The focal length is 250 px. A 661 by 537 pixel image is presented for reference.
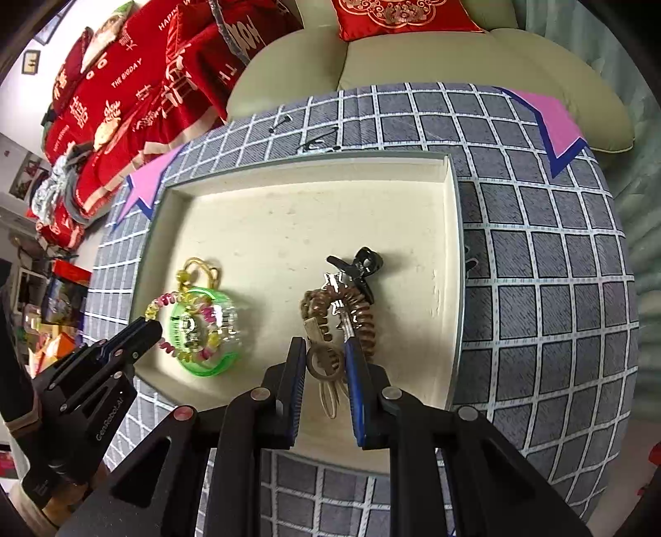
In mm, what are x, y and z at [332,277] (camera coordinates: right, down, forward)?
(5, -3, 167)

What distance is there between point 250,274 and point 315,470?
0.167 metres

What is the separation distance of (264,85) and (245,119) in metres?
0.217

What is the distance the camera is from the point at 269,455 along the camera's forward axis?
167 millimetres

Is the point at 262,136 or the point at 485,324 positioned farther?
the point at 262,136

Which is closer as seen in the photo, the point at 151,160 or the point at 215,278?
the point at 215,278

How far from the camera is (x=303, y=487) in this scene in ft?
0.502

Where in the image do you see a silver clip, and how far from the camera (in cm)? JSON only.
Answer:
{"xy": [343, 318], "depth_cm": 15.0}

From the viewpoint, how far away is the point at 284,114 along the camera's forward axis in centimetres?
25.3

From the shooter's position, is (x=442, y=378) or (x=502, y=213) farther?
(x=502, y=213)

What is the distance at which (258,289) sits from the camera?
20.0 cm

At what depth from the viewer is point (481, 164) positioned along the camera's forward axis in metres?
0.170

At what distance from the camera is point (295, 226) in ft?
0.670

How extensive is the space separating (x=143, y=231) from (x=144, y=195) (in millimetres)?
84

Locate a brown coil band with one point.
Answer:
[364, 318]

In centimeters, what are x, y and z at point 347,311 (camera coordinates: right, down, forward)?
(1.4, 1.8, 15.3)

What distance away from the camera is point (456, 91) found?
0.192m

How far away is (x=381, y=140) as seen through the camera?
7.97 inches

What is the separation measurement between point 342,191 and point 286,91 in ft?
1.140
